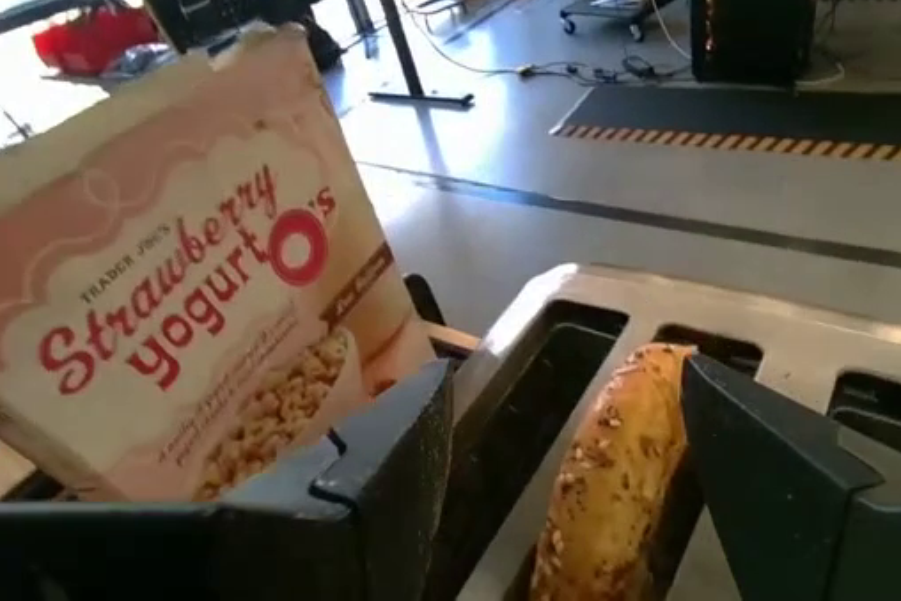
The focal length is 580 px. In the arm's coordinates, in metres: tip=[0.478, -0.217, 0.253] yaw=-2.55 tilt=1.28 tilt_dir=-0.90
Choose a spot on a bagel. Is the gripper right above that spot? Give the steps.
Bagel: pixel (619, 474)
Spot straight below the gripper: (613, 541)
Error right in the image ≈ 0.005 m
Error up in the image ≈ 0.015 m
Image right, in the arm's axes = (cos(yaw), sin(yaw)) = (cos(-2.55), sin(-2.55)) = (-0.830, -0.558)
Image up, in the arm's axes = (-sin(yaw), cos(yaw)) = (0.558, -0.830)
Move = error right × image right + error up × image up = 0.005 × (-0.830, -0.558) + 0.015 × (0.558, -0.830) = (0.004, -0.015) m
Target = tip + move = (0.478, -0.217) + (0.004, -0.015) = (0.482, -0.232) m
Length of the move = √(0.004² + (-0.015)²) = 0.016 m
Lined up (within 0.02 m)? 0.016 < 0.02, so yes
